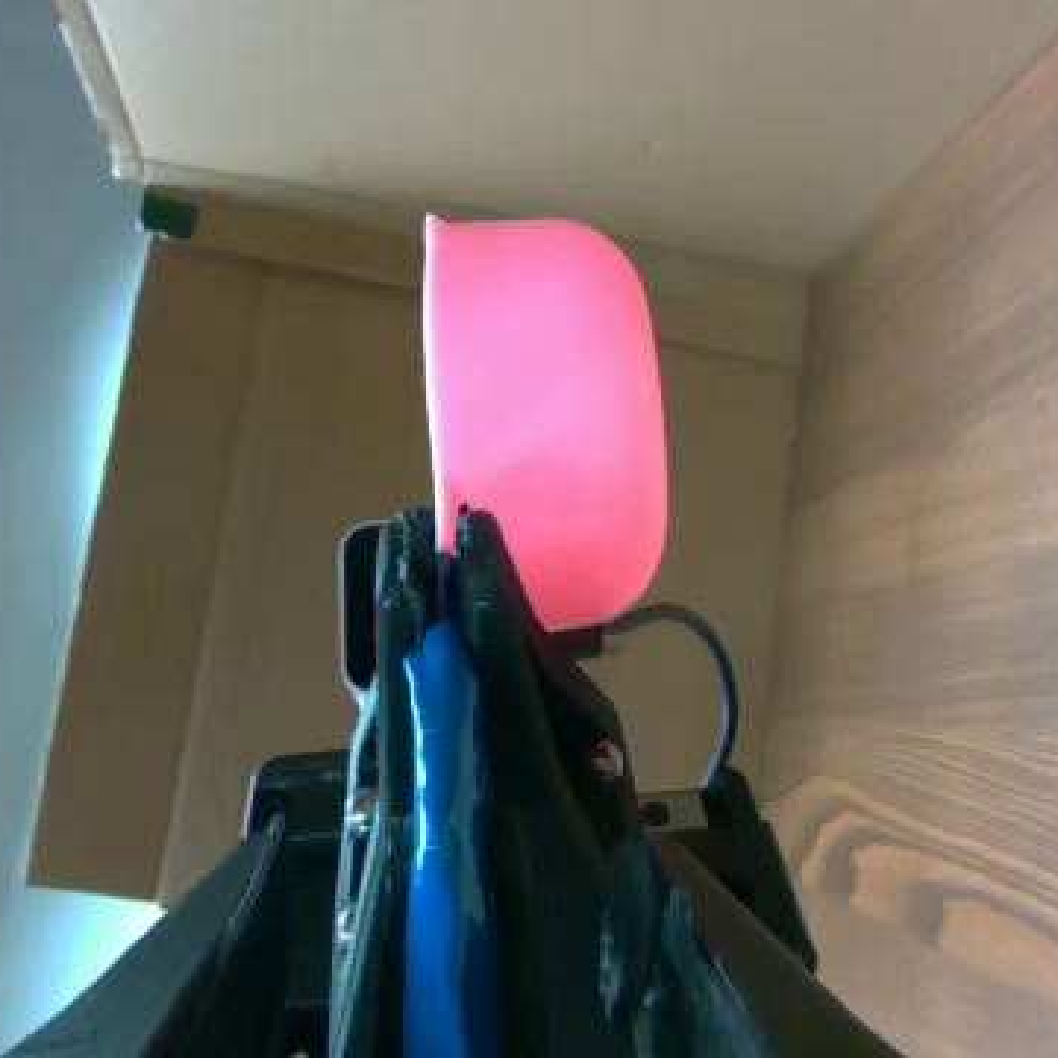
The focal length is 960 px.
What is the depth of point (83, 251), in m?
2.279
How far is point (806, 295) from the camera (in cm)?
106.4
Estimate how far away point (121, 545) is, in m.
1.002
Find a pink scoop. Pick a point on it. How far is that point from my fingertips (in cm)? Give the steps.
Where the fingertips would meet: at (461, 877), depth: about 9.5 cm
Pink scoop: at (536, 310), depth: about 13.7 cm
Ahead = object depth - fingertip depth = 13.7 - 9.5 = 4.2 cm
Right of the fingertips: about 1.1 cm
Down from the fingertips: about -6.6 cm
Distance = sqrt(ahead^2 + right^2 + down^2) = sqrt(4.2^2 + 1.1^2 + (-6.6)^2) = 7.9 cm
